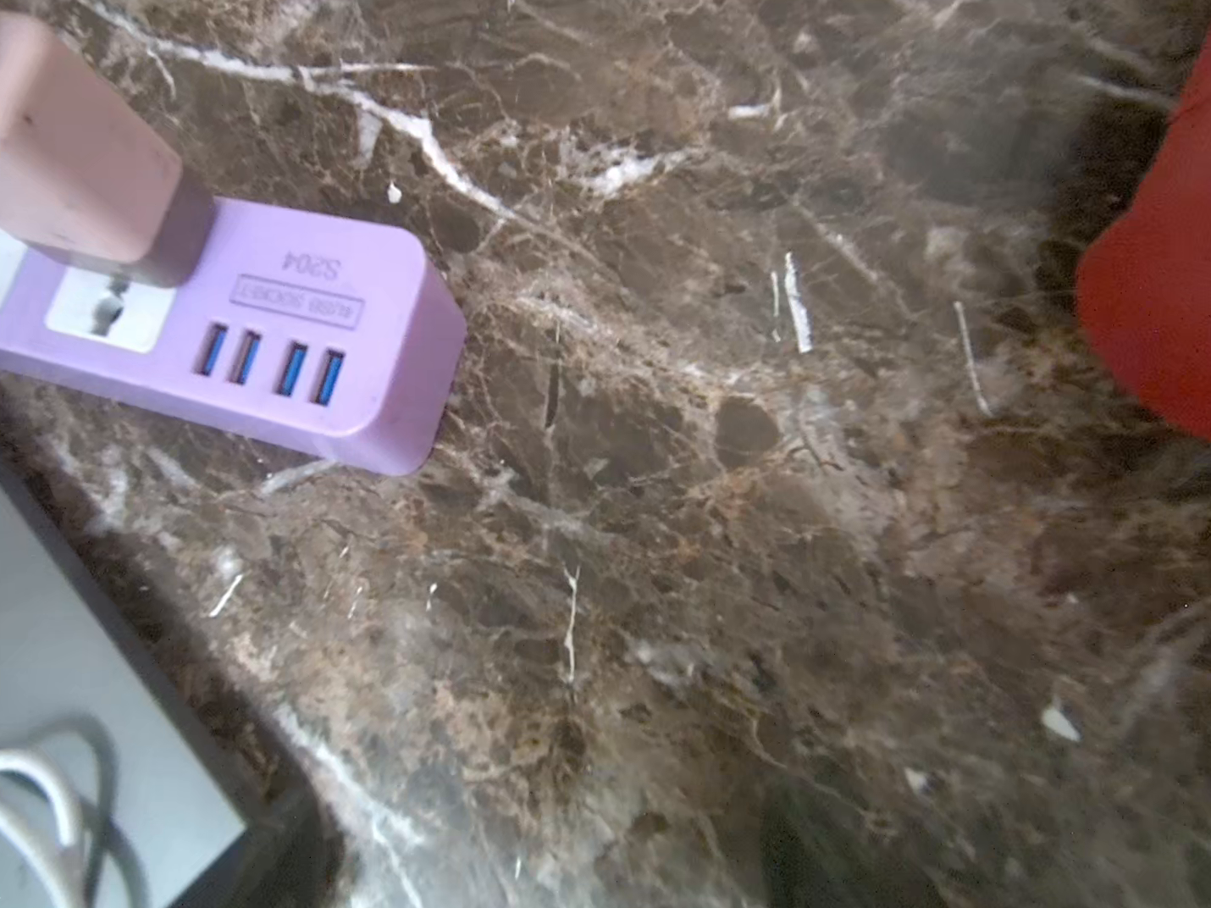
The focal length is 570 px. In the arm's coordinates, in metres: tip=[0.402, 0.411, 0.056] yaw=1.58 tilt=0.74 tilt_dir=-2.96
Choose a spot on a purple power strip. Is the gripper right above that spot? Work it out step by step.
Purple power strip: pixel (276, 341)
Going straight down, the gripper lands at: (567, 774)
Gap right in the image ≈ -0.063 m
Gap up in the image ≈ 0.089 m
Image right, in the arm's axes = (cos(yaw), sin(yaw)) = (cos(1.58), sin(1.58)) = (-0.009, 1.000)
Image up, in the arm's axes = (-sin(yaw), cos(yaw)) = (-1.000, -0.009)
Move = gap right × image right + gap up × image up = -0.063 × (-0.009, 1.000) + 0.089 × (-1.000, -0.009) = (-0.088, -0.064) m
Goal = tip + move = (0.402, 0.411) + (-0.088, -0.064) = (0.314, 0.347) m
Length of the move = √((-0.088)² + (-0.064)²) = 0.109 m
Lined up (within 0.02 m)? 0.109 ≥ 0.02, so no
